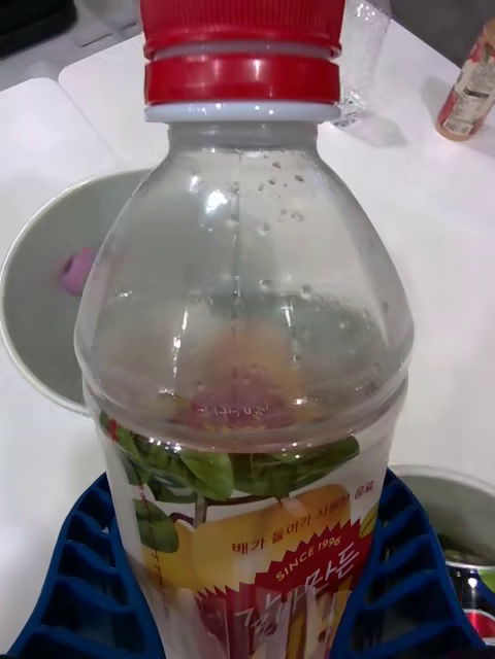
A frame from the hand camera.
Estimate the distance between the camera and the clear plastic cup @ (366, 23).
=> roughly 0.528 m
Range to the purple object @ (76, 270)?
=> roughly 0.349 m
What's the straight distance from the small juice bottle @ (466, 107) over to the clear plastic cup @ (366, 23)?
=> roughly 0.201 m
